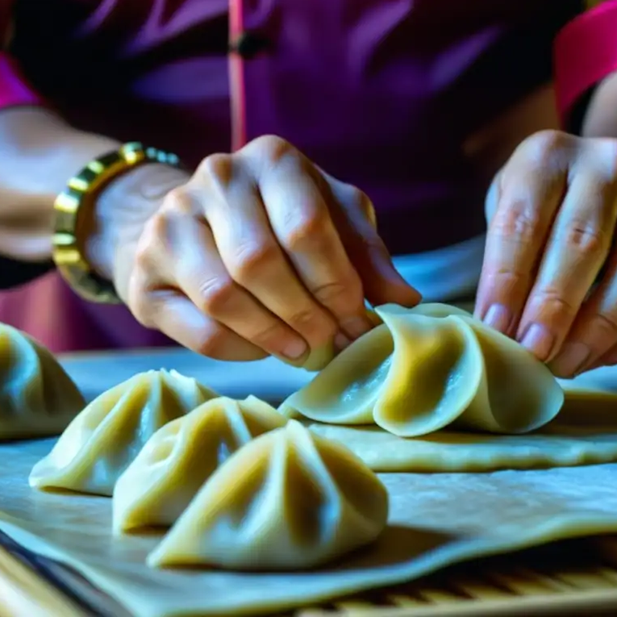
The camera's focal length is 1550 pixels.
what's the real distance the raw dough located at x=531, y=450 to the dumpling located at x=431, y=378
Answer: 6.0 cm
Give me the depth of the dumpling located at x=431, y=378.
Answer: 59.8 cm
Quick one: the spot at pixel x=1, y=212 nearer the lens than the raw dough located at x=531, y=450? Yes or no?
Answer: no
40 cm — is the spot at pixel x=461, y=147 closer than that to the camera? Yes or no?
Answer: no
